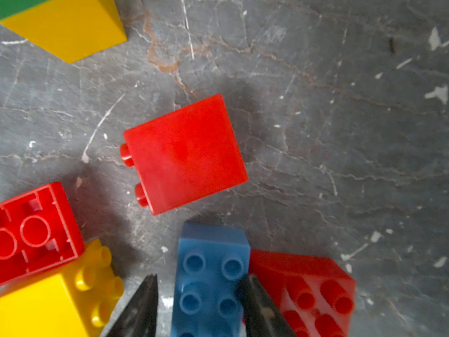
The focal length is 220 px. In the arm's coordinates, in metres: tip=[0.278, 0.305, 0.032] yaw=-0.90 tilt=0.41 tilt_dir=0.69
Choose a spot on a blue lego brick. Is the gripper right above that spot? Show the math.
Blue lego brick: at (208, 290)
Spot straight below the gripper: (204, 285)
Offset right in the picture ≈ 0.002 m
Offset up in the picture ≈ -0.001 m
Picture right, in the arm's axes = (cos(yaw), sin(yaw)) = (cos(-0.90), sin(-0.90)) = (0.622, -0.783)
Picture up, in the arm's axes = (-sin(yaw), cos(yaw)) = (0.783, 0.622)
Move = offset right × picture right + offset up × picture up = 0.002 × (0.622, -0.783) + (-0.001) × (0.783, 0.622) = (0.000, -0.002) m
Goal = tip + move = (0.278, 0.305) + (0.000, -0.002) = (0.278, 0.303) m
Length of the move = √(0.000² + (-0.002)²) = 0.002 m
Lined up (within 0.02 m)? 0.002 < 0.02, so yes
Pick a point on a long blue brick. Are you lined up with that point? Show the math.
Long blue brick: at (207, 256)
Spot straight below the gripper: (204, 285)
Offset right in the picture ≈ 0.001 m
Offset up in the picture ≈ 0.013 m
Picture right, in the arm's axes = (cos(yaw), sin(yaw)) = (cos(-0.90), sin(-0.90)) = (0.622, -0.783)
Picture up, in the arm's axes = (-sin(yaw), cos(yaw)) = (0.783, 0.622)
Move = offset right × picture right + offset up × picture up = 0.001 × (0.622, -0.783) + 0.013 × (0.783, 0.622) = (0.011, 0.007) m
Goal = tip + move = (0.278, 0.305) + (0.011, 0.007) = (0.289, 0.312) m
Length of the move = √(0.011² + 0.007²) = 0.013 m
Lined up (within 0.02 m)? 0.013 < 0.02, so yes
